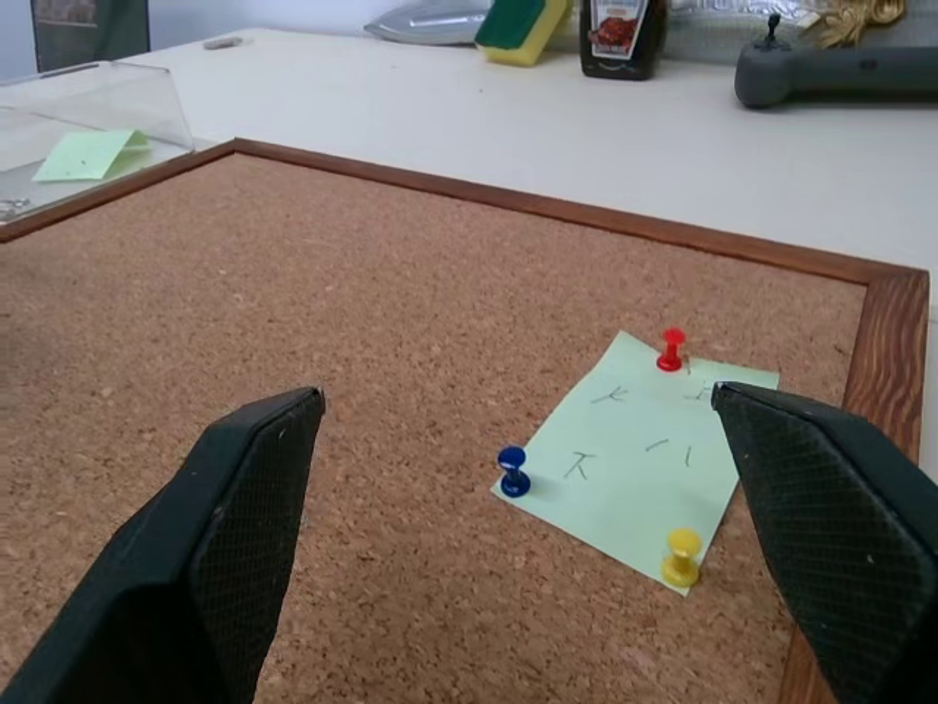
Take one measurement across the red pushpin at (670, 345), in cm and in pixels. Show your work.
Physical size ≈ 1.5 cm
Edges: (668, 372), (673, 327)
Apparent size = √((673 − 668)² + (372 − 327)²) = 45 px
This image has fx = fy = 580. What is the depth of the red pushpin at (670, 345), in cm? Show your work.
Distance from the camera = focal length × physical size / apparent size = 580 × 1.5 / 45 = 19.3 cm
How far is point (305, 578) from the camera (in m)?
0.133
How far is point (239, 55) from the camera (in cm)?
71.5
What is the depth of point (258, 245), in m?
0.269
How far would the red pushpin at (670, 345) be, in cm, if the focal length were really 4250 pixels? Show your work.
Distance from the camera = focal length × physical size / apparent size = 4250 × 1.5 / 45 = 141.7 cm
